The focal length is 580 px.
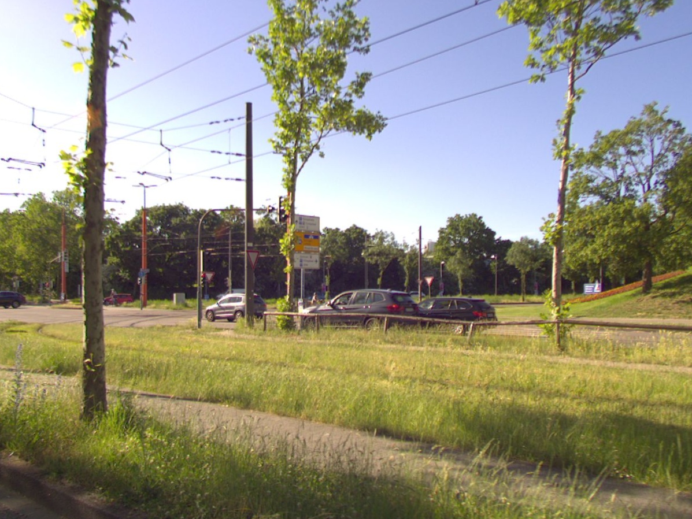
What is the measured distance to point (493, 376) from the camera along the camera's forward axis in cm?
935

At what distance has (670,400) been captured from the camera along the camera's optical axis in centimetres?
739

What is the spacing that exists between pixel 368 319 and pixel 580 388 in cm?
914

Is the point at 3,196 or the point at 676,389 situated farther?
the point at 3,196

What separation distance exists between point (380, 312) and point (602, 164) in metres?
24.1

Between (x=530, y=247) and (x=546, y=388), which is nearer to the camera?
(x=546, y=388)

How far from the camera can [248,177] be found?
21417 mm

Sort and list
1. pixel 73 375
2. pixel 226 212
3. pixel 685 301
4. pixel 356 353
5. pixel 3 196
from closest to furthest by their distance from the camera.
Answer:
pixel 73 375 → pixel 356 353 → pixel 3 196 → pixel 226 212 → pixel 685 301

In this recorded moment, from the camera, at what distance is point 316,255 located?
120 feet

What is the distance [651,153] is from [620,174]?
3.03 metres

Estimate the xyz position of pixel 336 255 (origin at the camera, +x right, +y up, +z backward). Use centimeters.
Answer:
(-138, 49, -7315)

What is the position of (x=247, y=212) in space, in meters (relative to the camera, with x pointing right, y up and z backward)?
(-4.39, 2.02, -25.42)

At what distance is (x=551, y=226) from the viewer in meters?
14.7

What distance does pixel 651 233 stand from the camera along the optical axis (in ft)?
125

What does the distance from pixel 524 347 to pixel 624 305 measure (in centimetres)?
2760

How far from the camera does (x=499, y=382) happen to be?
880 centimetres

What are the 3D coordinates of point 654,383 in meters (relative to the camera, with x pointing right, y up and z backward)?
(4.20, -1.67, -8.25)

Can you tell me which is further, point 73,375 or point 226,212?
point 226,212

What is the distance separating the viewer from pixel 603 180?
124ft

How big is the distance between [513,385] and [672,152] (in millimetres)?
36961

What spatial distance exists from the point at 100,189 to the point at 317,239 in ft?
103

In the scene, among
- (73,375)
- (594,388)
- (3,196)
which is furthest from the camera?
(3,196)

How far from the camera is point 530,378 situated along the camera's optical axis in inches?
352
